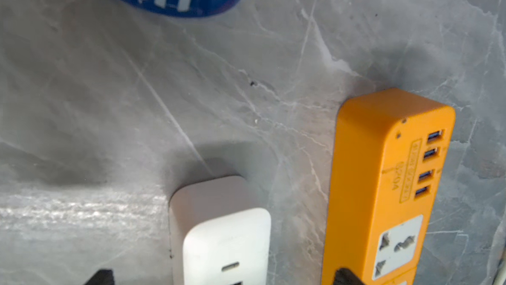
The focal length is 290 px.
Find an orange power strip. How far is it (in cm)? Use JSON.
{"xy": [395, 127], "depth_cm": 13.0}
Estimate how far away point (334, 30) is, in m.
0.137
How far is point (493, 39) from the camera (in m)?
0.189
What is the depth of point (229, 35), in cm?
11.8
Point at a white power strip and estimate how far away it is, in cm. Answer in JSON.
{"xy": [219, 223], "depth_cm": 11.5}
